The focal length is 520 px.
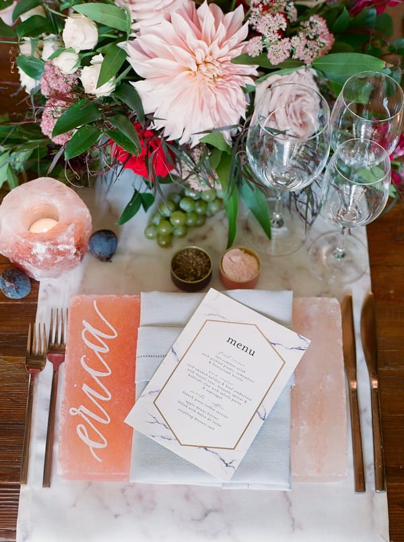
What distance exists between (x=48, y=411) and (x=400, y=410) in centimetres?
56

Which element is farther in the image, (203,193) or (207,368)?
(203,193)

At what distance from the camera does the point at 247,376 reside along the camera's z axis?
0.78 metres

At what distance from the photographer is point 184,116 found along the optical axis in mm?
787

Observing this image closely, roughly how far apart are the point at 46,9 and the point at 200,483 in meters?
0.78

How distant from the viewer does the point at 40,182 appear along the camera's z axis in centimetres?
88

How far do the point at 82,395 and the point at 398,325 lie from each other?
21.3 inches

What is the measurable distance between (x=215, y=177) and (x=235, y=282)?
0.61 ft

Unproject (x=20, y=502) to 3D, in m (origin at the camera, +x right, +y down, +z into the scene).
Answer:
(-0.27, 0.34, 0.77)

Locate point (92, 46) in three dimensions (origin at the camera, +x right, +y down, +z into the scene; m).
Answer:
(-0.16, -0.33, 0.76)

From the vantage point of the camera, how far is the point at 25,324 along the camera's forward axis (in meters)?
0.91

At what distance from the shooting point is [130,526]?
755 millimetres

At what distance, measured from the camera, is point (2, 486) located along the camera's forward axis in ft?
2.62

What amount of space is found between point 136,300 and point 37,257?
17cm

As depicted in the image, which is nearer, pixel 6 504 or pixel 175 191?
pixel 6 504

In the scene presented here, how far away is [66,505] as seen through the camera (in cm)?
77

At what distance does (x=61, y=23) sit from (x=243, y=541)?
33.7 inches

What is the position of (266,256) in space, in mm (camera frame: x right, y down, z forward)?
(118, -27, 963)

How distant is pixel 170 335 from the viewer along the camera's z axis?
2.63 feet

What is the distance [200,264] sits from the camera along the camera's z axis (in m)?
0.90

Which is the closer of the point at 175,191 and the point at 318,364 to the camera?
the point at 318,364
